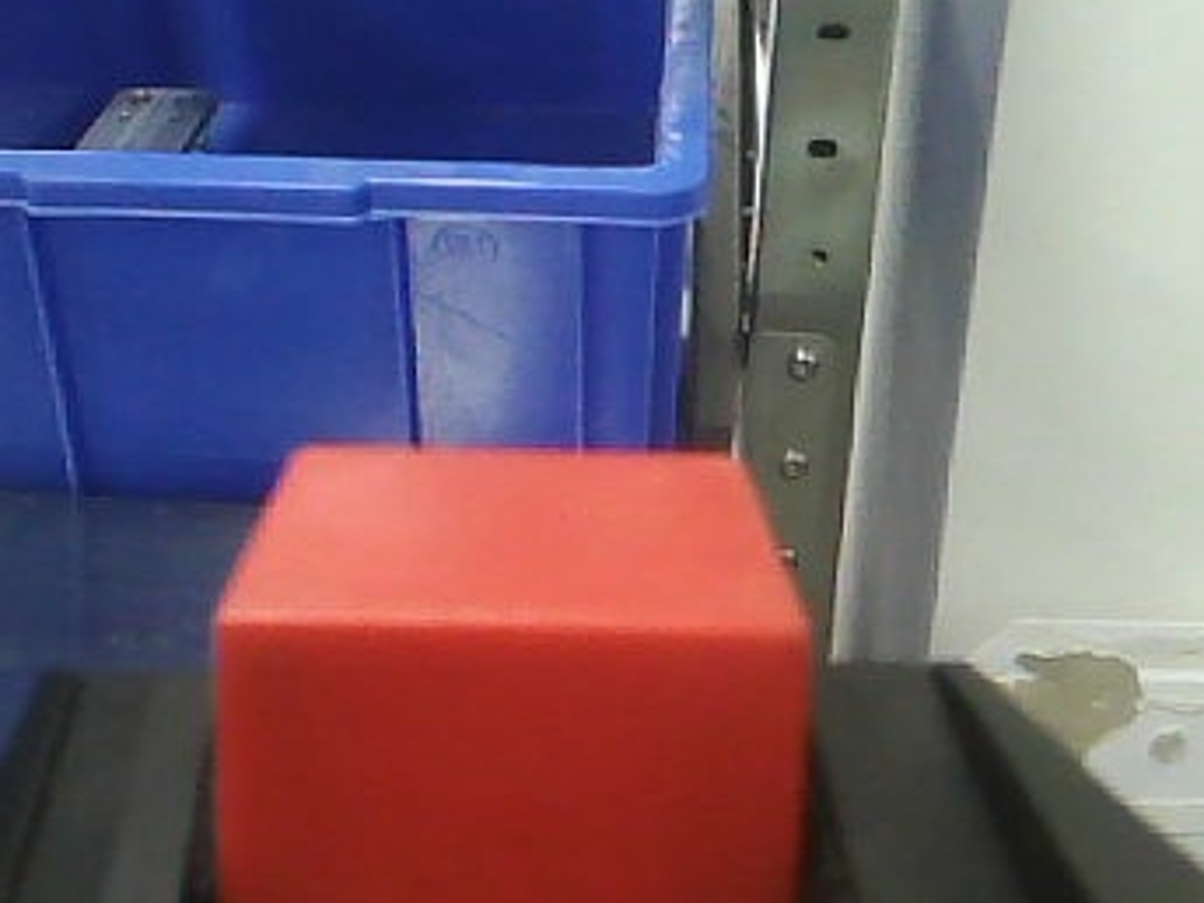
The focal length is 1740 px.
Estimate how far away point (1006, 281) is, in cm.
81.8
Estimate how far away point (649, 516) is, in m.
0.104
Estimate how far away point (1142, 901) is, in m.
0.081
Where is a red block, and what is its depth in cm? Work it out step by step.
Position in the image: (516, 673)
Edge pixels: (219, 796), (803, 805)
Apparent size = sqrt((803 - 219)^2 + (805 - 796)^2) = 584 px
True size ≈ 3.2 cm
Distance = focal length * true size / apparent size = 1740 * 3.2 / 584 = 9.5 cm
